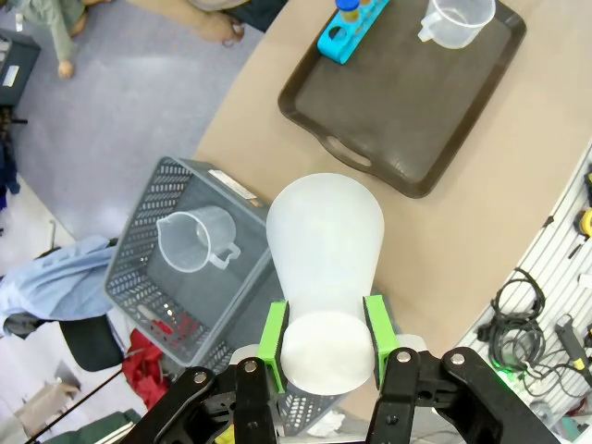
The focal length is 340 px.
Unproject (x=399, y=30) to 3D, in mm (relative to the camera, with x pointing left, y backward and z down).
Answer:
(-168, -477, -329)

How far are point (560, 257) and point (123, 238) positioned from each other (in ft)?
2.95

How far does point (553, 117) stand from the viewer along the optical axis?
0.45 m

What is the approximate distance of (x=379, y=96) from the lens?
507 mm

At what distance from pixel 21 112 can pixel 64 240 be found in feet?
3.70

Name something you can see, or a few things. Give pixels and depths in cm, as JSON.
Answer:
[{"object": "translucent white conical flask", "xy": [324, 242], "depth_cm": 17.4}]

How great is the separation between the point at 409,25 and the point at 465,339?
0.66 m

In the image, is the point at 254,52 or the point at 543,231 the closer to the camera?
the point at 254,52

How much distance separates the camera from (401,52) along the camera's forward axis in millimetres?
484

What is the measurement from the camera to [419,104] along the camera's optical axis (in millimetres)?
496

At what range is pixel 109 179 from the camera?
1.73 meters

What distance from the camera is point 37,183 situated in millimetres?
1907

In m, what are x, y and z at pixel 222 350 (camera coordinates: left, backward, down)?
(0.150, -0.623, 0.242)

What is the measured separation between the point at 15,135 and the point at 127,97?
132.6cm

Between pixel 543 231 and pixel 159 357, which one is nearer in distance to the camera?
pixel 543 231

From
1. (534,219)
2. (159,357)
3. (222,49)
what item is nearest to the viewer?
(534,219)

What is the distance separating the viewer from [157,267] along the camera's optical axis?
651 millimetres

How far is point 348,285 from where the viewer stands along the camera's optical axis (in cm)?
14.9
